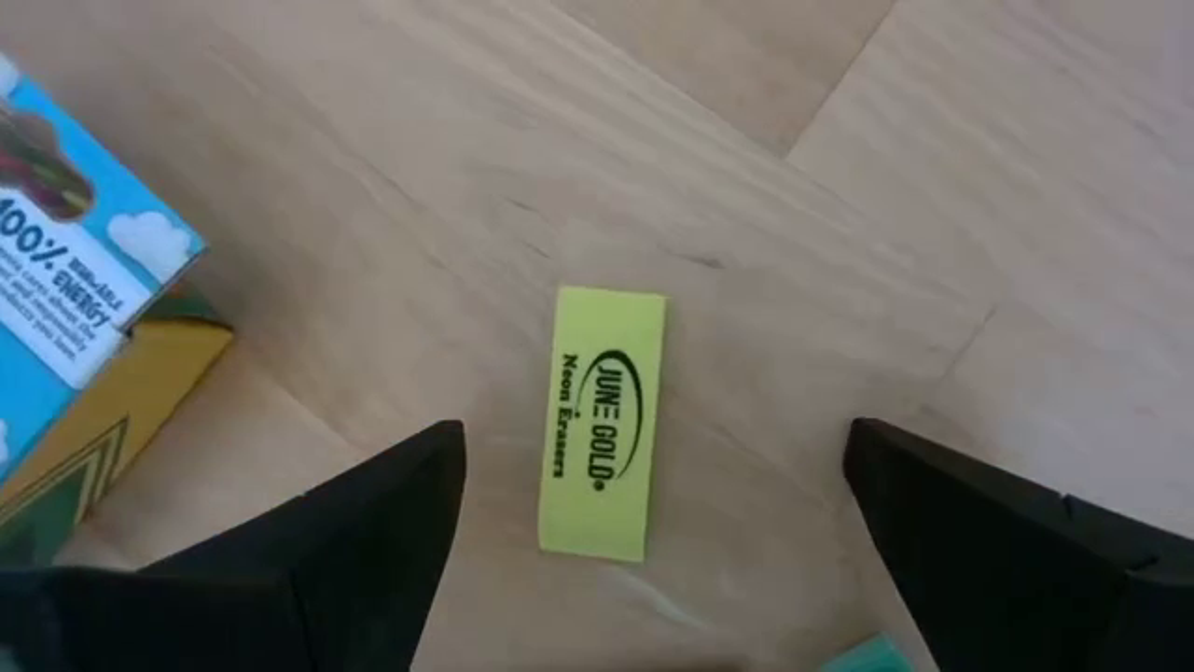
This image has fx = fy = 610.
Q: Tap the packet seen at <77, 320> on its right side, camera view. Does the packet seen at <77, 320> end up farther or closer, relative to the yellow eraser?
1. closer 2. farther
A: 2.
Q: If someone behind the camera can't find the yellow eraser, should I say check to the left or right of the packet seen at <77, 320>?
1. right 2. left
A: 1.
